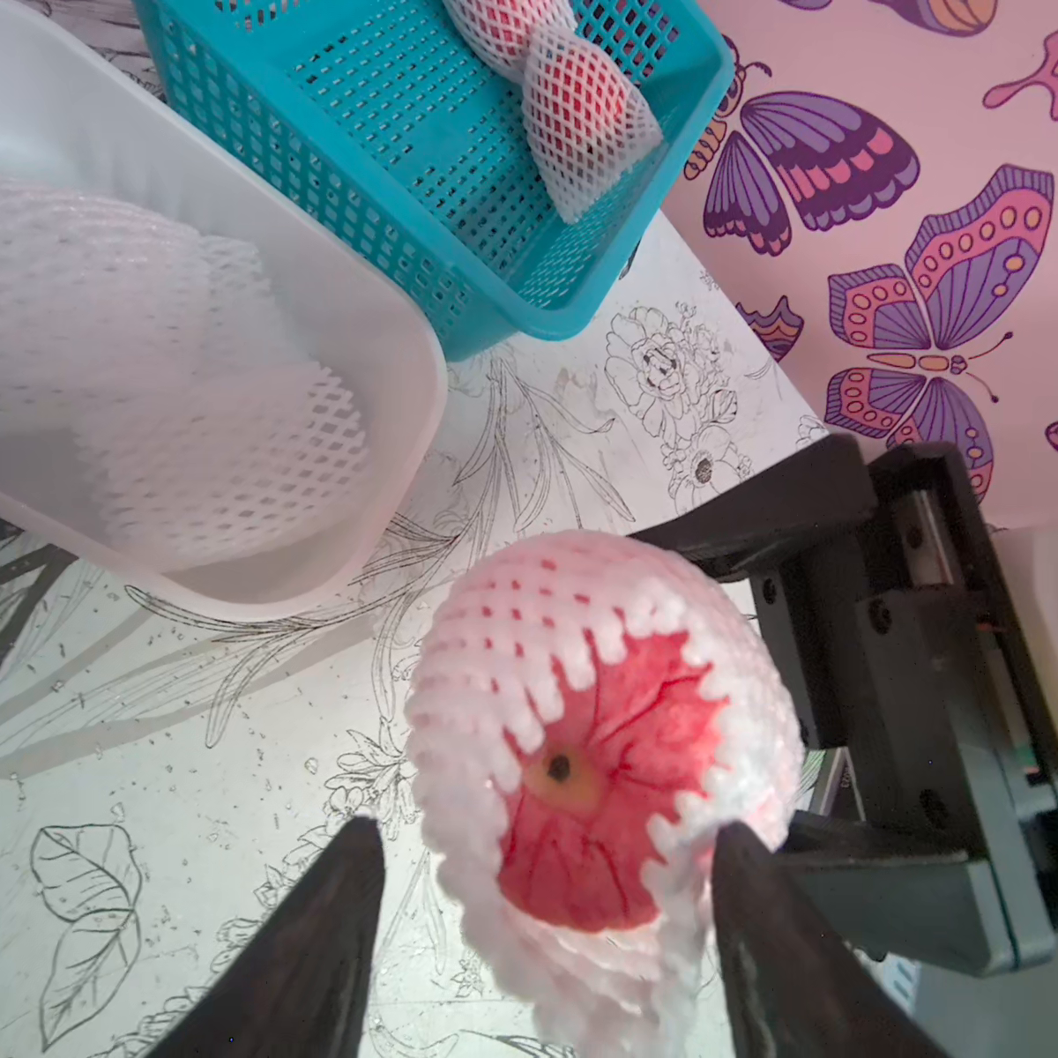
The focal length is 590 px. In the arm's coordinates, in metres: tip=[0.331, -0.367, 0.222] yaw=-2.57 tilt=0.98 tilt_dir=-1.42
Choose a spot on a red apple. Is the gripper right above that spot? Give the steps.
Red apple: at (602, 777)
Spot straight below the gripper: (553, 854)
Offset right in the picture ≈ 0.006 m
Offset up in the picture ≈ 0.011 m
Picture right, in the arm's axes = (cos(yaw), sin(yaw)) = (cos(-2.57), sin(-2.57)) = (-0.841, -0.541)
Picture up, in the arm's axes = (-sin(yaw), cos(yaw)) = (0.541, -0.841)
Move = offset right · picture right + offset up · picture up = 0.006 · (-0.841, -0.541) + 0.011 · (0.541, -0.841) = (0.001, -0.012) m
Goal = tip + move = (0.331, -0.367) + (0.001, -0.012) = (0.332, -0.379) m
Distance to move = √(0.001² + (-0.012)²) = 0.012 m
Lined up (within 0.02 m)? 0.012 < 0.02, so yes
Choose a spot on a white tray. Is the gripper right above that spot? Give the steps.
White tray: at (375, 367)
Spot straight below the gripper: (553, 854)
Offset right in the picture ≈ -0.004 m
Offset up in the picture ≈ 0.187 m
Picture right, in the arm's axes = (cos(yaw), sin(yaw)) = (cos(-2.57), sin(-2.57)) = (-0.841, -0.541)
Picture up, in the arm's axes = (-sin(yaw), cos(yaw)) = (0.541, -0.841)
Move = offset right · picture right + offset up · picture up = -0.004 · (-0.841, -0.541) + 0.187 · (0.541, -0.841) = (0.105, -0.155) m
Goal = tip + move = (0.331, -0.367) + (0.105, -0.155) = (0.436, -0.522) m
Distance to move = √(0.105² + (-0.155)²) = 0.187 m
Lined up (within 0.02 m)? 0.187 ≥ 0.02, so no
